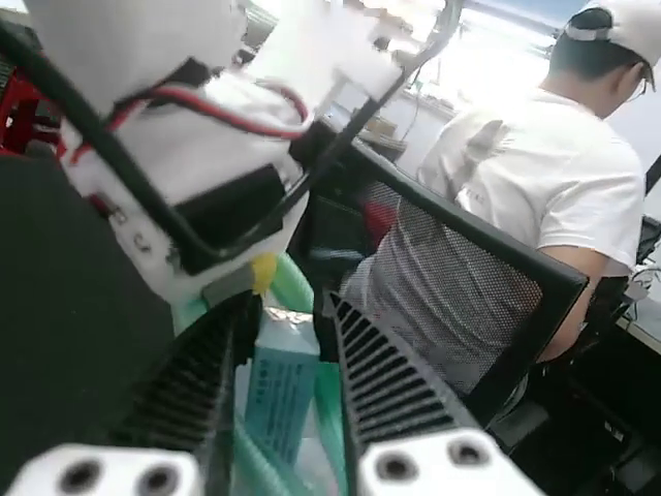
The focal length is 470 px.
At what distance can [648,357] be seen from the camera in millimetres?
1288

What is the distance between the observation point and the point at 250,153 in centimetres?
13.6

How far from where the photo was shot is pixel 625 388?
4.385ft

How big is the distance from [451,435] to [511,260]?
1.498 ft

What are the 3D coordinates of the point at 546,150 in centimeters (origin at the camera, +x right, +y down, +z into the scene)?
(33.0, -13.5, 70.0)

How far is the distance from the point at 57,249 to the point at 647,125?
6.197 ft

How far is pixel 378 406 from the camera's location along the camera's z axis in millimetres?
90

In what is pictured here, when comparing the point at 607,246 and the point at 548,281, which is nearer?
the point at 548,281

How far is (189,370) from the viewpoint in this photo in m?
0.10

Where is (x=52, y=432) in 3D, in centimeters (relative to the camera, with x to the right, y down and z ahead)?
(-16.9, 11.8, 29.1)

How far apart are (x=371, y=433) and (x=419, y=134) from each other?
203.1 cm

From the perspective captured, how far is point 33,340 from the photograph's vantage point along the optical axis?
13.59 inches

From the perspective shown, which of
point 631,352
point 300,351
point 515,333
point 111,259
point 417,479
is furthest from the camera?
point 631,352

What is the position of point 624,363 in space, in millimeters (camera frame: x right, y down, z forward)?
(842, 343, 1322)

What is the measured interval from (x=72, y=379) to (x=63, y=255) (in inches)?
6.17

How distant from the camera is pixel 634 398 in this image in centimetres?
133.1

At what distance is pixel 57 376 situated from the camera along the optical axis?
0.33 m

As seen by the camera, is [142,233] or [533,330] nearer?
[142,233]

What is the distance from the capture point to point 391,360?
4.02 inches

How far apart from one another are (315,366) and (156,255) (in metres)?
0.05

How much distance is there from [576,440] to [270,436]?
5.219 feet

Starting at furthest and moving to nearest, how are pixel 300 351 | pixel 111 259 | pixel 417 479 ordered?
pixel 111 259
pixel 300 351
pixel 417 479
